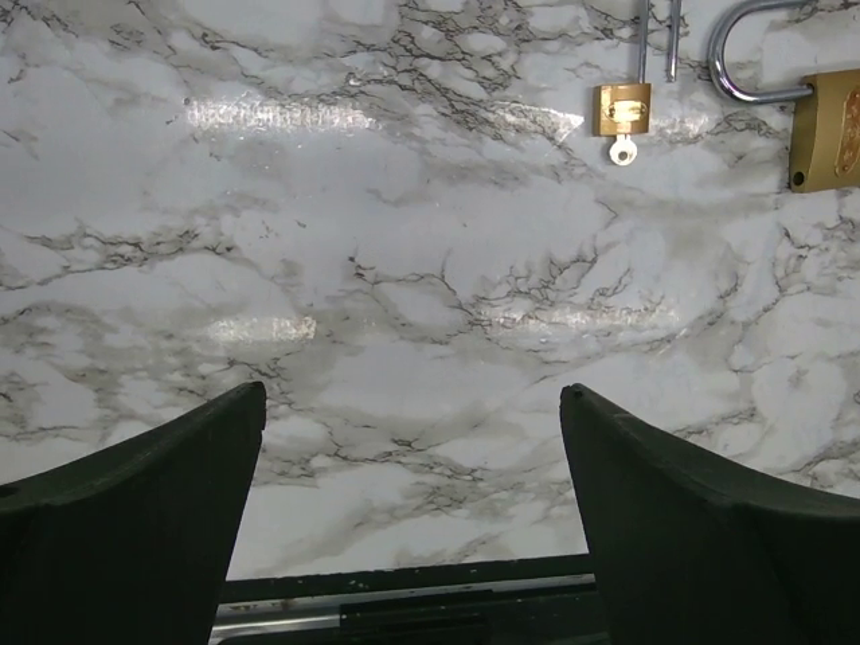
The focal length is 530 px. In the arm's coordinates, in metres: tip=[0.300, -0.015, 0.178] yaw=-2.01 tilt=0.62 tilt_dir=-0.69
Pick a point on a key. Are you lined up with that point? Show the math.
Key: pixel (621, 151)
Spot straight below the gripper: (373, 285)
Error right in the image ≈ 0.143 m
Error up in the image ≈ 0.074 m
Image right, in the arm's axes = (cos(yaw), sin(yaw)) = (cos(-2.01), sin(-2.01)) = (-0.425, -0.905)
Image up, in the arm's axes = (-sin(yaw), cos(yaw)) = (0.905, -0.425)
Move = error right · image right + error up · image up = 0.143 · (-0.425, -0.905) + 0.074 · (0.905, -0.425) = (0.006, -0.161) m
Goal = tip + move = (0.300, -0.015) + (0.006, -0.161) = (0.306, -0.176) m
Length of the move = √(0.006² + (-0.161)²) = 0.161 m
Lined up (within 0.02 m)? 0.161 ≥ 0.02, so no
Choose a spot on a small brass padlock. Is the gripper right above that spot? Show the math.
Small brass padlock: pixel (624, 110)
Spot straight below the gripper: (373, 285)
Error right in the image ≈ 0.139 m
Error up in the image ≈ 0.095 m
Image right, in the arm's axes = (cos(yaw), sin(yaw)) = (cos(-2.01), sin(-2.01)) = (-0.425, -0.905)
Image up, in the arm's axes = (-sin(yaw), cos(yaw)) = (0.905, -0.425)
Move = error right · image right + error up · image up = 0.139 · (-0.425, -0.905) + 0.095 · (0.905, -0.425) = (0.027, -0.166) m
Goal = tip + move = (0.300, -0.015) + (0.027, -0.166) = (0.327, -0.181) m
Length of the move = √(0.027² + (-0.166)²) = 0.168 m
Lined up (within 0.02 m)? 0.168 ≥ 0.02, so no
